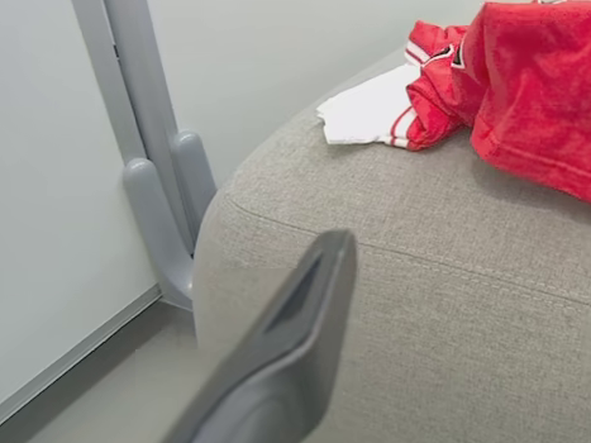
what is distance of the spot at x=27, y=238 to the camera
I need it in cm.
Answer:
66.1 cm
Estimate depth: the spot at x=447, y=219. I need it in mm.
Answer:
385 mm
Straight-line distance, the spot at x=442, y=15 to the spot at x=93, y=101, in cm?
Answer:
78.6 cm
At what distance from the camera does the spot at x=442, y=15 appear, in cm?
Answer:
121.8 cm
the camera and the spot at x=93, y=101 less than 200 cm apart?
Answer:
Yes
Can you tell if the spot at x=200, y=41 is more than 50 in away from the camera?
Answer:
No
